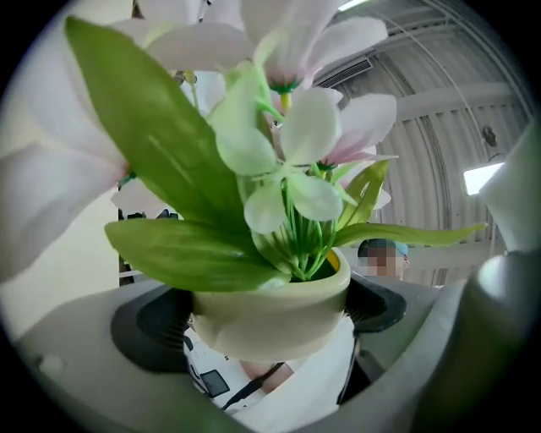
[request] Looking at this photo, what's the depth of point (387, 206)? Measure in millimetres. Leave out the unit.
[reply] 1299
